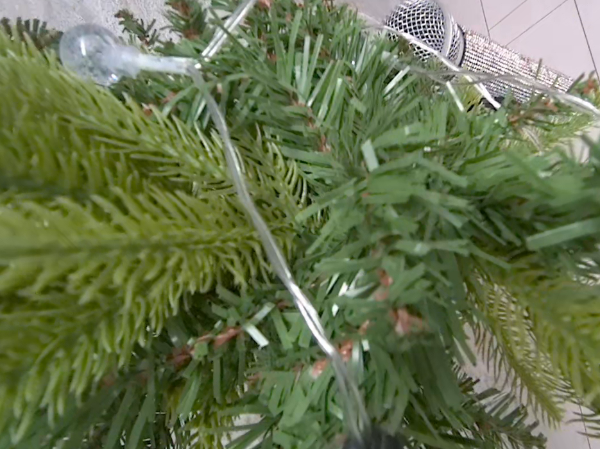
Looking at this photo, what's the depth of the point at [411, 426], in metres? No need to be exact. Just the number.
0.10
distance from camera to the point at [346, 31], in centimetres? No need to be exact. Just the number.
12
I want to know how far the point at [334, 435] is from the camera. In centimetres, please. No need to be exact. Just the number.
9
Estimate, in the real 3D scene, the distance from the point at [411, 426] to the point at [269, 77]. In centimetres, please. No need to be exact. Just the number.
9
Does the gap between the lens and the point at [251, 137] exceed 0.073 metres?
yes
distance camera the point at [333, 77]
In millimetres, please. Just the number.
111
